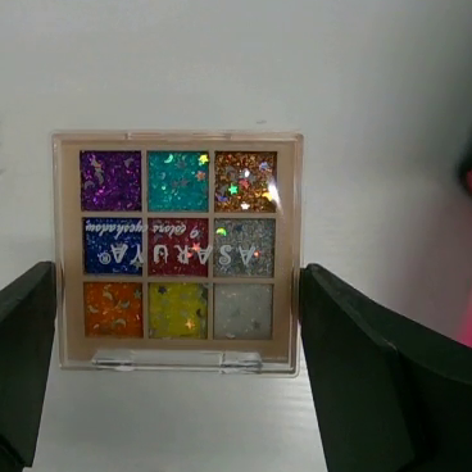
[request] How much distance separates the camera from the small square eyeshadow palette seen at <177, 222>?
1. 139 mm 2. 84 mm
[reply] 1
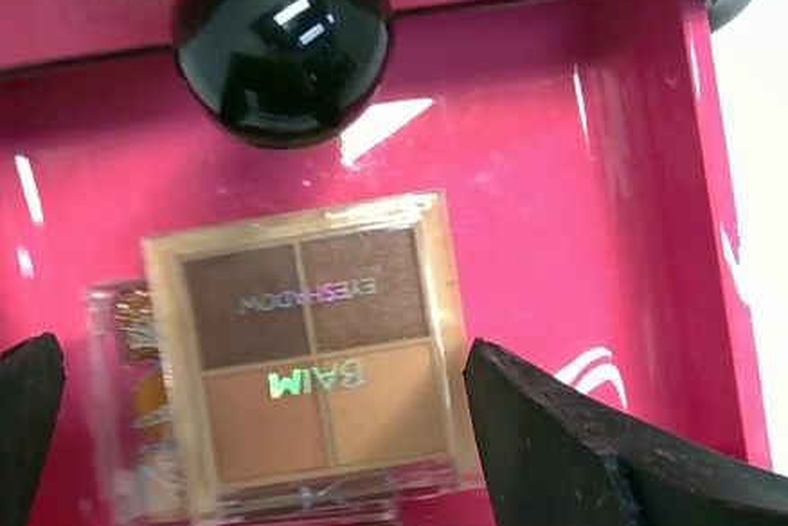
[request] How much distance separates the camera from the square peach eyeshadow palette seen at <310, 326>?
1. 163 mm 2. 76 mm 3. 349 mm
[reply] 1
